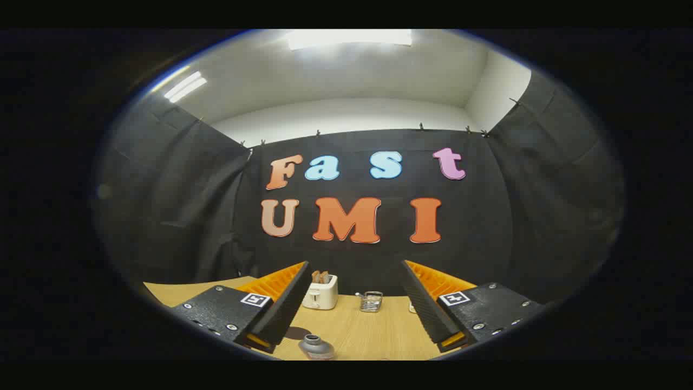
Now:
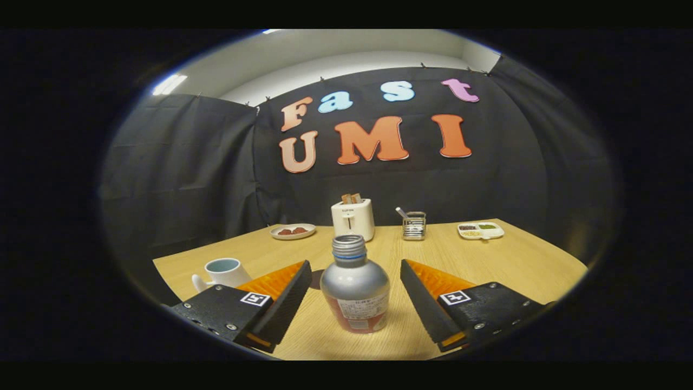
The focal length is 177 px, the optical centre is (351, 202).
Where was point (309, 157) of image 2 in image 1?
[287, 225]
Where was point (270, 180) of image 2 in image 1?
[247, 233]
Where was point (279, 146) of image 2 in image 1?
[261, 205]
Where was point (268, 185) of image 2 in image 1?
[244, 238]
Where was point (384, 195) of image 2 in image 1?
[351, 271]
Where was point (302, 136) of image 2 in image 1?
[284, 202]
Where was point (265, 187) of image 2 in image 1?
[241, 239]
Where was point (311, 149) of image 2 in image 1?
[290, 217]
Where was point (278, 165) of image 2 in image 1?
[257, 223]
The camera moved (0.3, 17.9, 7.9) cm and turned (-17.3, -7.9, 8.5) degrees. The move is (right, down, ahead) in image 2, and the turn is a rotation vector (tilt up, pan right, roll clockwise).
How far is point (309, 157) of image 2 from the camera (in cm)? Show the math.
Same point in image 1: (287, 225)
Lens distortion: too large to triangulate
Depth by eye ≈ 102.4 cm
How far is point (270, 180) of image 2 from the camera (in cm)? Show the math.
Same point in image 1: (247, 233)
Lens distortion: too large to triangulate
Depth by eye ≈ 113.7 cm
